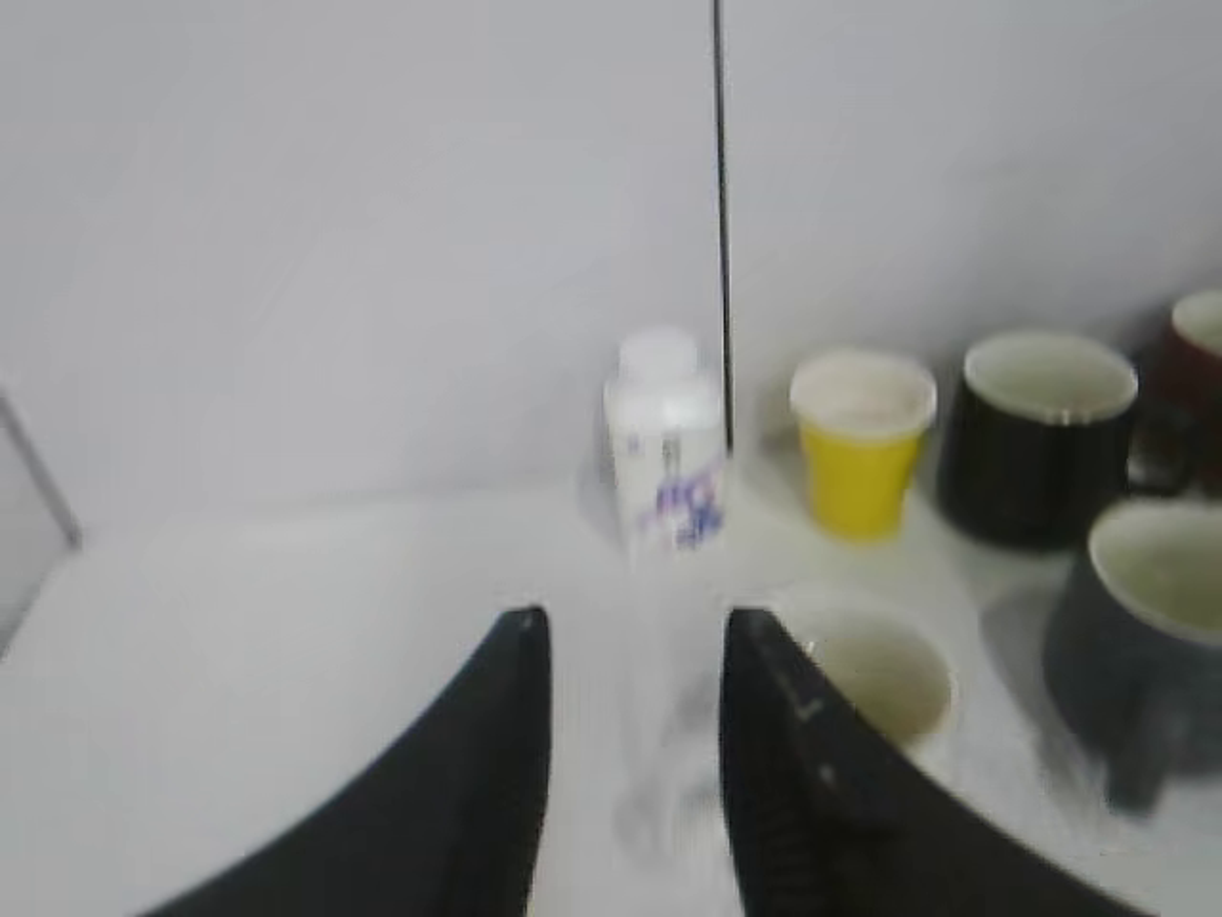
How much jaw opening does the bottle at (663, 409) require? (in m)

0.06

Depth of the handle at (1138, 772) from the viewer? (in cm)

35

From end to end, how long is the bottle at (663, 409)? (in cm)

12

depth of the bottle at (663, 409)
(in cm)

46

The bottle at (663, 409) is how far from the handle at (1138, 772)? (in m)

0.24

